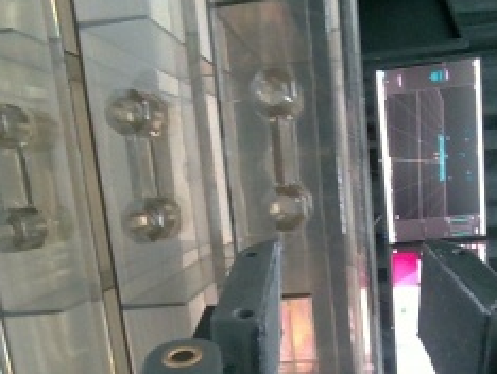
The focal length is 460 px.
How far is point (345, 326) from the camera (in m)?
0.098
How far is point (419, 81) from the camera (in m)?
1.456
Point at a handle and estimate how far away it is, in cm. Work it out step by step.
Location: (277, 149)
Edge pixels: (273, 66), (294, 228)
Span in pixels = √((294 − 273)² + (228 − 66)²) = 163 px
Real span ≈ 3.2 cm
Distance = focal length × real span / span in pixels = 460 × 3.2 / 163 = 9.0 cm
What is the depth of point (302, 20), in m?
0.088
